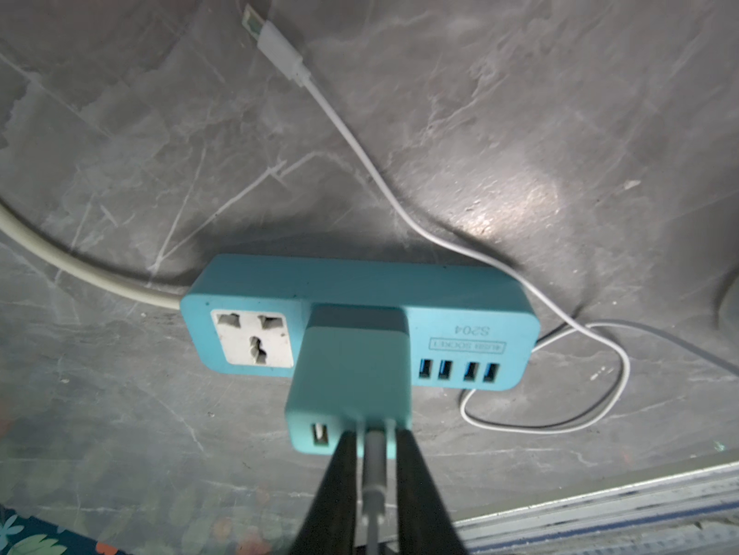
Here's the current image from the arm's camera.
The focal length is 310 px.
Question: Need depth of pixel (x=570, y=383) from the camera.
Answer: 19.2cm

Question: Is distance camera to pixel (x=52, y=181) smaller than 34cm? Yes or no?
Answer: Yes

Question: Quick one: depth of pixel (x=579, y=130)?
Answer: 11.7cm

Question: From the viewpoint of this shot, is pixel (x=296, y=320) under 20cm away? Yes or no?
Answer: Yes

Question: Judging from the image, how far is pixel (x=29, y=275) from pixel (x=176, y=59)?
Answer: 15.3cm

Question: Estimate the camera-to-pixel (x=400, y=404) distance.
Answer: 9.6cm

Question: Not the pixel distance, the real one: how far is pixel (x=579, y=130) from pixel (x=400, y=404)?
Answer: 11.4cm

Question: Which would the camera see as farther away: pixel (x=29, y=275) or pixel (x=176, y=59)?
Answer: Pixel (x=29, y=275)

